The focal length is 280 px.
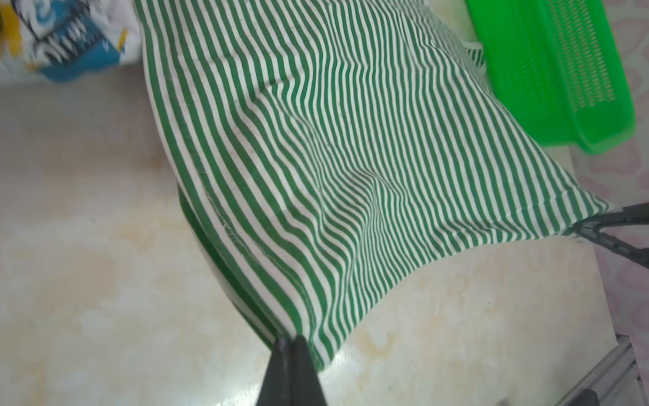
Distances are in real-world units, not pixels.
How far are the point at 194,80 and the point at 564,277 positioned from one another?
667 mm

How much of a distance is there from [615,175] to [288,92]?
76.3 centimetres

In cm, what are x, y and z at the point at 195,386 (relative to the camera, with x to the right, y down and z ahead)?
(-10.2, 13.4, 21.6)

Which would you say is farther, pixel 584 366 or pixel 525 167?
pixel 584 366

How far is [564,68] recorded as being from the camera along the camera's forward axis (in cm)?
60.8

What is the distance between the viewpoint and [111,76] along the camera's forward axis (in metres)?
0.205

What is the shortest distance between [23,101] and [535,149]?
0.421 meters

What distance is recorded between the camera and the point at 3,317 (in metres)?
0.159

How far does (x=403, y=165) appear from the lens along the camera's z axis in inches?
10.78

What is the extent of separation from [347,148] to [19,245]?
248 millimetres

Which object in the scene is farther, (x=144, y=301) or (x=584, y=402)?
(x=584, y=402)

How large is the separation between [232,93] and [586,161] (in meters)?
0.806

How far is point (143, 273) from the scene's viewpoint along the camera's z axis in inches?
8.04

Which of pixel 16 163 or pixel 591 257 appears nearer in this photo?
pixel 16 163

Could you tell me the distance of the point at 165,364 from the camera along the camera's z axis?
0.206 m

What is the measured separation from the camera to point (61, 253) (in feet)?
0.584

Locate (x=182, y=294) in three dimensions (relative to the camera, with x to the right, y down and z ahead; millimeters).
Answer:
(-115, 69, 218)

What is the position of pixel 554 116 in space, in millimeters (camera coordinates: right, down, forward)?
(330, -118, 448)

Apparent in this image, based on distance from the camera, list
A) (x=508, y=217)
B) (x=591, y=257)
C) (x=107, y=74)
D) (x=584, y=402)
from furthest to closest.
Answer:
(x=591, y=257) → (x=584, y=402) → (x=508, y=217) → (x=107, y=74)

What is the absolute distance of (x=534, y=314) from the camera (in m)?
0.493

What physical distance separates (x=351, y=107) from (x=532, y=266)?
437 mm

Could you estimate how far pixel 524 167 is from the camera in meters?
0.278

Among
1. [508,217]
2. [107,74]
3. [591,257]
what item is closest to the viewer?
[107,74]
